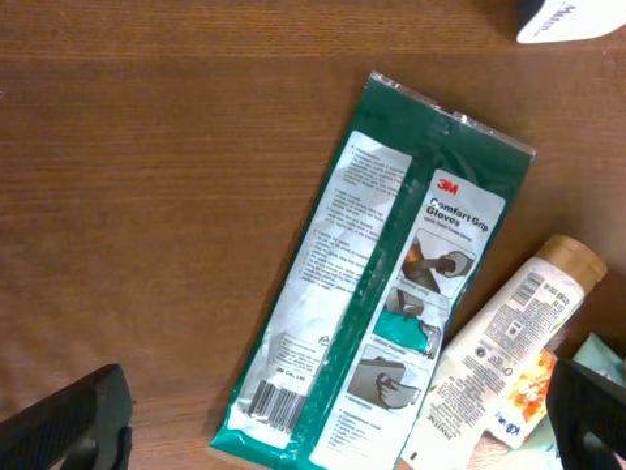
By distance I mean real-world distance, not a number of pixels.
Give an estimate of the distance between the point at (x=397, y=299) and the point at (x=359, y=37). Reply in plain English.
The distance from the point at (x=397, y=299) to the point at (x=359, y=37) is 0.202 metres.
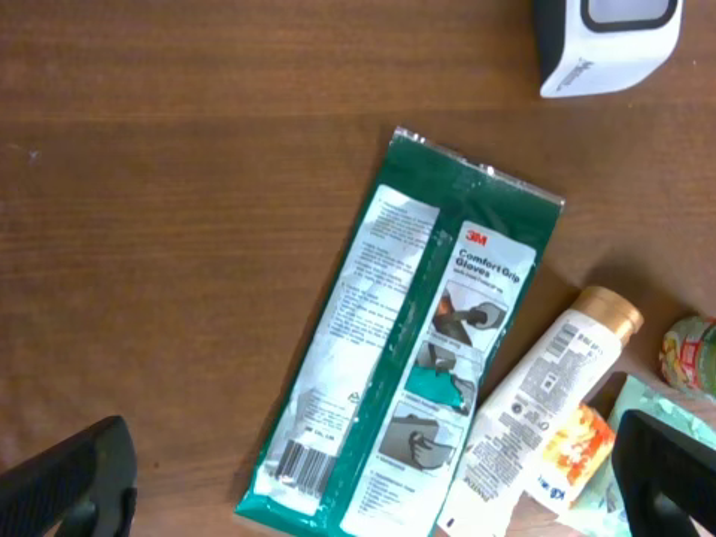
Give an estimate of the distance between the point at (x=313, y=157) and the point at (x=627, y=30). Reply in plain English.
The distance from the point at (x=313, y=157) to the point at (x=627, y=30) is 0.244 metres.
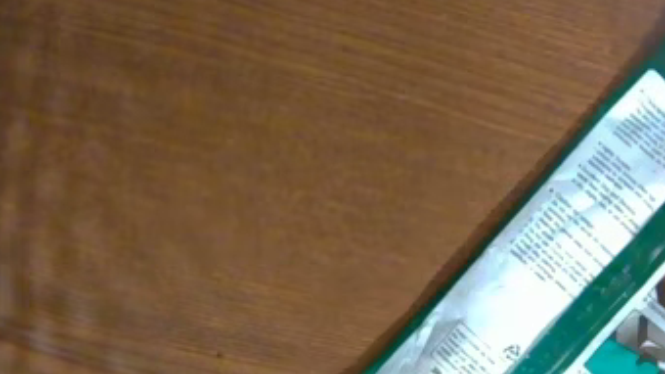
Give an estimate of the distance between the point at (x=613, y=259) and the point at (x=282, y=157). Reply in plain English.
The distance from the point at (x=613, y=259) to the point at (x=282, y=157) is 0.175 metres.
